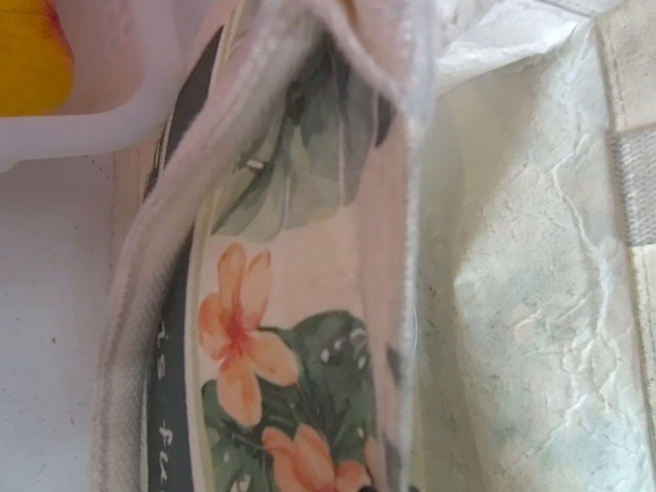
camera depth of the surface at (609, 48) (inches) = 6
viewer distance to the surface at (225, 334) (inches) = 5
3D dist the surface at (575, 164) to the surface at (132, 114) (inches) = 7
